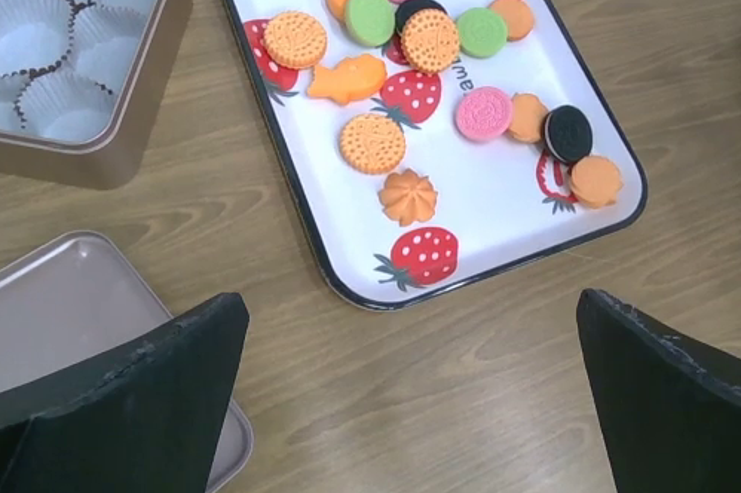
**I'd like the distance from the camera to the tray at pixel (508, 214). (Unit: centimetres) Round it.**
44 centimetres

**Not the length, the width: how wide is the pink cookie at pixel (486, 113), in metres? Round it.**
0.05 metres

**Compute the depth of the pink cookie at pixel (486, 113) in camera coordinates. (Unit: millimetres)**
449 millimetres

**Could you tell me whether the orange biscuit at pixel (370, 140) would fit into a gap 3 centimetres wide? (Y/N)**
N

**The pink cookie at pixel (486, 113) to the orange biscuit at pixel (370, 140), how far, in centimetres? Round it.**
9 centimetres

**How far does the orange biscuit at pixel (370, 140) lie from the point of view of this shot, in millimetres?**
426 millimetres

